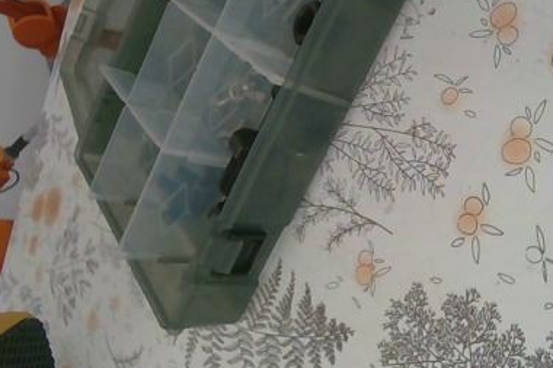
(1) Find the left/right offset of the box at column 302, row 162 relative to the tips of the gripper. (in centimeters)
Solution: 1.5 centimeters to the left
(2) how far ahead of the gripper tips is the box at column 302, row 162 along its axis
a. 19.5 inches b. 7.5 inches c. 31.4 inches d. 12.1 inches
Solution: b. 7.5 inches
